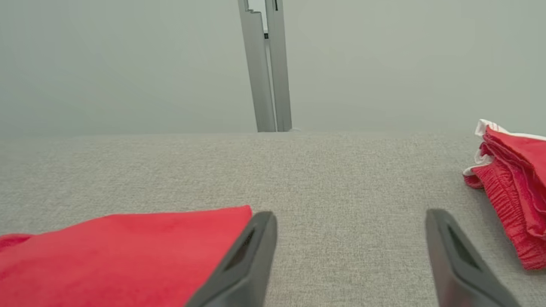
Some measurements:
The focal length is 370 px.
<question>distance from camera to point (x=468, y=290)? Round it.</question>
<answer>3 inches</answer>
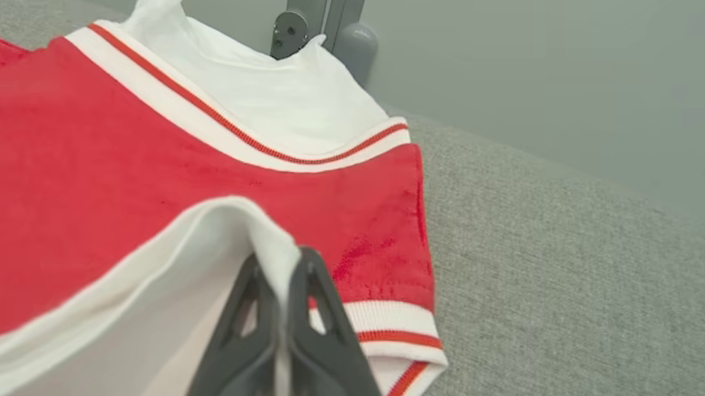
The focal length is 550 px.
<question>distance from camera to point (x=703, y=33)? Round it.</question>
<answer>19 inches</answer>
